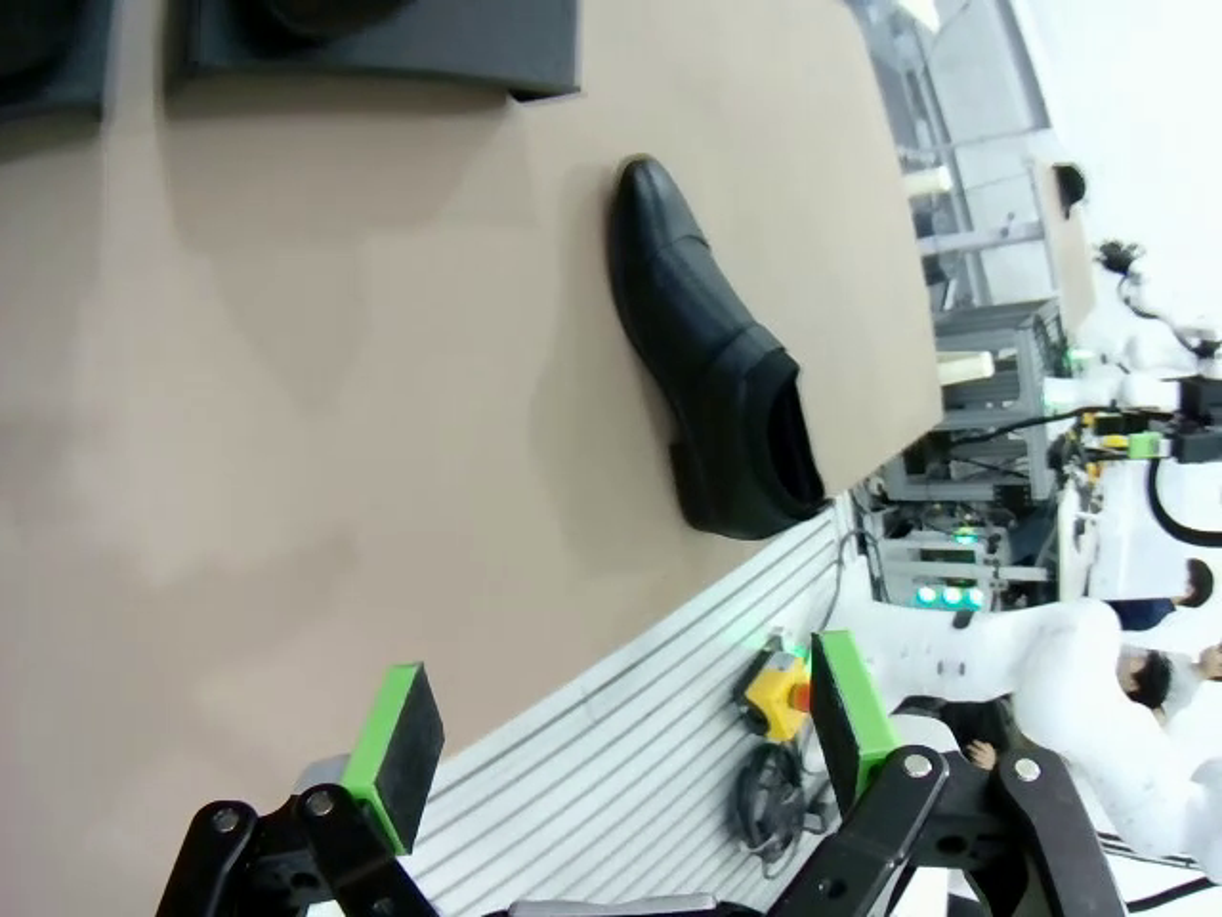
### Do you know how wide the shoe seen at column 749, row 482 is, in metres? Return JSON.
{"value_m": 0.083}

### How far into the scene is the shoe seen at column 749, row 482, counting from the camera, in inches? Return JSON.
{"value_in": 17.3}

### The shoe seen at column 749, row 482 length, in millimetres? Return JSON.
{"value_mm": 266}

